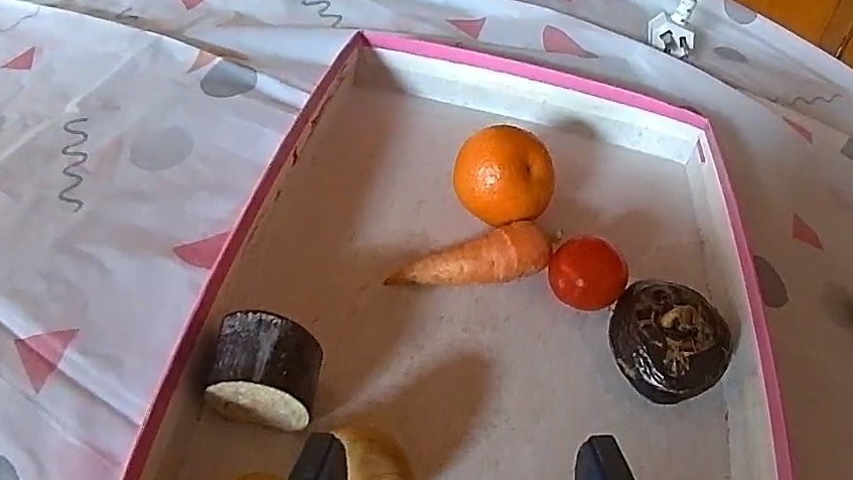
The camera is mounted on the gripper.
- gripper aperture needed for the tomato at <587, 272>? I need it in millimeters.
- Roughly 29 mm.
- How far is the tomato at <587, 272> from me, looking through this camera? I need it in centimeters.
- About 21.9 cm.
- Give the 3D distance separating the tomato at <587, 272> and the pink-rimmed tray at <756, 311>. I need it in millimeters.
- They're about 67 mm apart.
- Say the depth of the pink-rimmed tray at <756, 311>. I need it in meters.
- It's about 0.214 m away.
